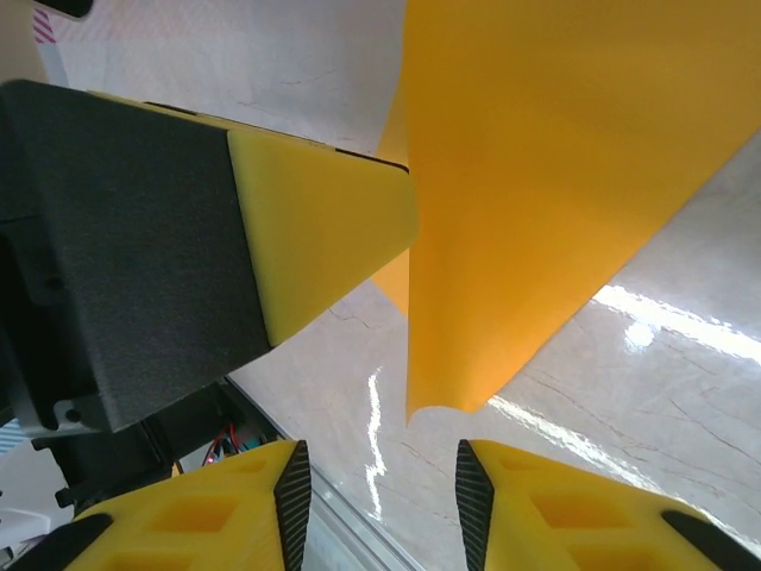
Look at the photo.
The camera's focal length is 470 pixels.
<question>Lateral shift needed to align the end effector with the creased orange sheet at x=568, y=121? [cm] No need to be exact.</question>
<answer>Just about 5 centimetres to the right.</answer>
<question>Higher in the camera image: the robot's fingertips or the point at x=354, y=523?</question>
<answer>The robot's fingertips are higher in the camera image.</answer>
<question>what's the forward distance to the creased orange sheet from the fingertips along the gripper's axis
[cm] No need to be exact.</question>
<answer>That'd be 6 centimetres.</answer>
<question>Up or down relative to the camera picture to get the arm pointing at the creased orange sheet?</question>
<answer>Up, as the camera sees it.</answer>
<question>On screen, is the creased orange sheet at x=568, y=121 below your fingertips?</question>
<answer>No.</answer>
